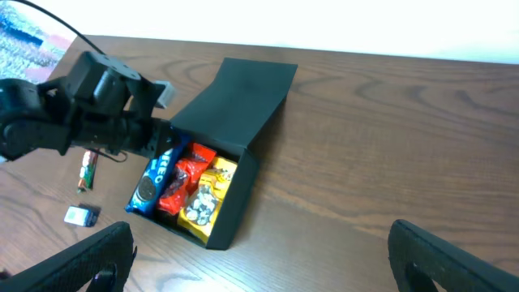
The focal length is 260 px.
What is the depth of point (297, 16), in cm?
55.3
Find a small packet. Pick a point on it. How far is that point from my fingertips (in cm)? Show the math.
Where the fingertips would meet: pixel (256, 241), depth ~ 9.5 cm
Small packet: pixel (191, 165), depth ~ 51.8 cm
Ahead = object depth - fingertip depth = 51.8 - 9.5 = 42.3 cm
Right of the fingertips ~ -12.8 cm
Down from the fingertips ~ 0.7 cm
Total distance = sqrt(ahead**2 + right**2 + down**2) = sqrt(42.3**2 + (-12.8)**2 + 0.7**2) = 44.2 cm
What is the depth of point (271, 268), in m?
0.451
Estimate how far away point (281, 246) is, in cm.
45.9
